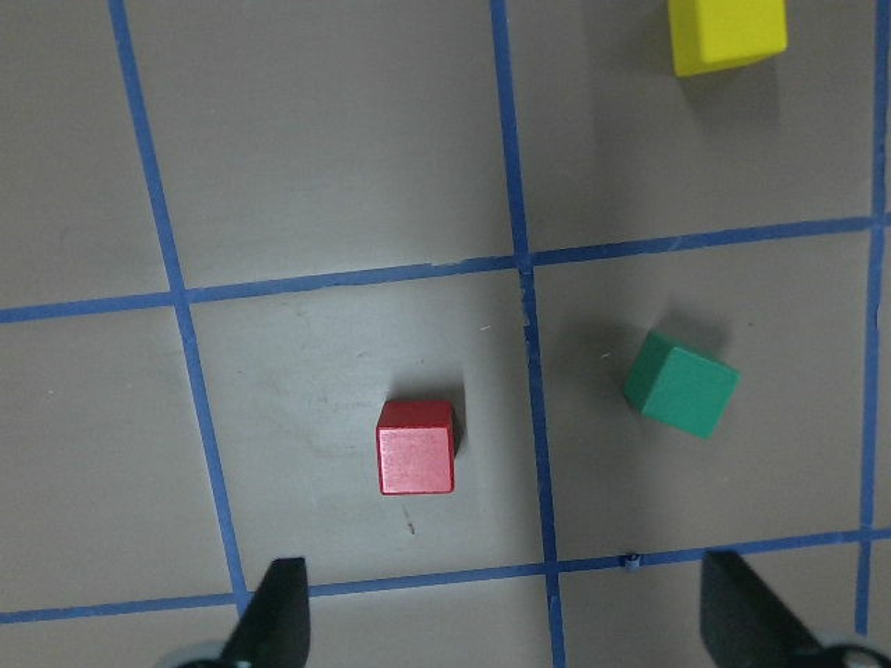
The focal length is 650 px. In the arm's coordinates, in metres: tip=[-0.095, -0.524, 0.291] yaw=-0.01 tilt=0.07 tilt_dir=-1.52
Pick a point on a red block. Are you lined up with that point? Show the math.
Red block: pixel (415, 434)
Spot straight below the gripper: (467, 339)
Error right in the image ≈ -0.035 m
Error up in the image ≈ -0.052 m
Image right, in the arm's axes = (cos(yaw), sin(yaw)) = (cos(-0.01), sin(-0.01)) = (1.000, -0.010)
Image up, in the arm's axes = (-sin(yaw), cos(yaw)) = (0.010, 1.000)
Move = error right × image right + error up × image up = -0.035 × (1.000, -0.010) + (-0.052) × (0.010, 1.000) = (-0.036, -0.052) m
Target = tip + move = (-0.095, -0.524) + (-0.036, -0.052) = (-0.131, -0.576) m
Length of the move = √((-0.036)² + (-0.052)²) = 0.063 m
Lined up (within 0.02 m)? 0.063 ≥ 0.02, so no
